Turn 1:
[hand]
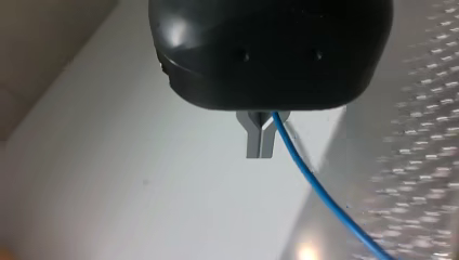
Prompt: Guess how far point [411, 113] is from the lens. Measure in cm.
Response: Estimated at 29.9 cm.

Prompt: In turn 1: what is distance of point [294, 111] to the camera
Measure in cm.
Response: The depth is 35.3 cm.

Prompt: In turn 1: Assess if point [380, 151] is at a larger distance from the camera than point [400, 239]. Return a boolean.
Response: True

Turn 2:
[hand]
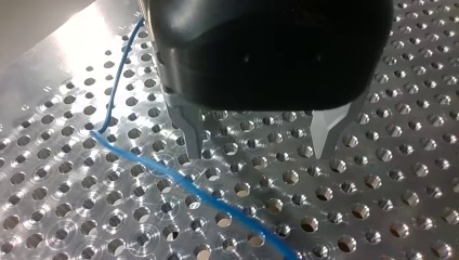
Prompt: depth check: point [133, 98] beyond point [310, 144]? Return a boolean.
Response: True

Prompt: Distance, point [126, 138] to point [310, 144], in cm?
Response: About 11.6 cm.

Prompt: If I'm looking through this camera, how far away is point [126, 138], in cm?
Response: Looks like 21.0 cm.

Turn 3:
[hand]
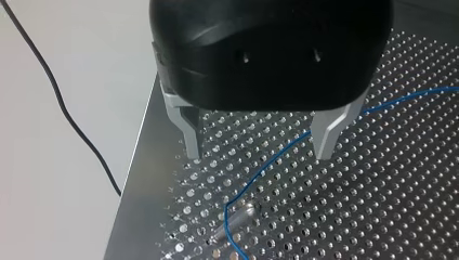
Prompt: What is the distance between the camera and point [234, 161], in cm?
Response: It's 40.1 cm away.

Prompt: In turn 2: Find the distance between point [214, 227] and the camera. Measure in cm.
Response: Close to 17.4 cm.

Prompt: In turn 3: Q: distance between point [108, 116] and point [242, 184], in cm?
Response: I get 18.1 cm.

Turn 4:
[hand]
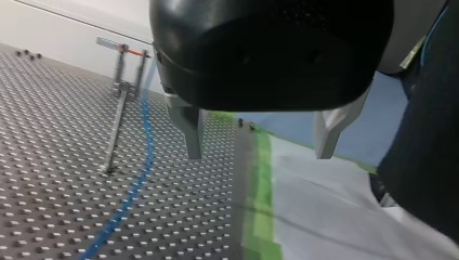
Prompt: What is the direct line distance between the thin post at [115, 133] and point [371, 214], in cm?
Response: I'd say 49.2 cm.

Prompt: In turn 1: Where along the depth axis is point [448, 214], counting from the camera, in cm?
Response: I'd estimate 24.3 cm.

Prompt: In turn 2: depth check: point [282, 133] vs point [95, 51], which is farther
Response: Looks like point [95, 51].

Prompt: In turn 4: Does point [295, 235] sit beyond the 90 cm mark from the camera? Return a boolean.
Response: False

